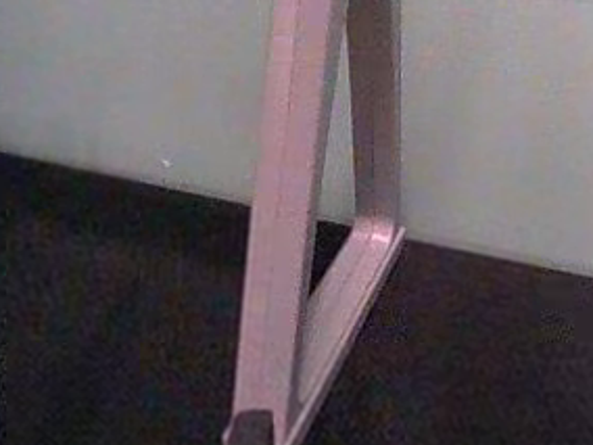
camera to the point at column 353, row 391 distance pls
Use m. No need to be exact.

0.35 m.

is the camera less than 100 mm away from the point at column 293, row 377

No.

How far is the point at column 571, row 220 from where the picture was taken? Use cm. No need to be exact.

42 cm.

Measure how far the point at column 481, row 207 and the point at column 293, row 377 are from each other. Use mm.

172 mm.

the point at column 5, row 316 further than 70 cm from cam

No.

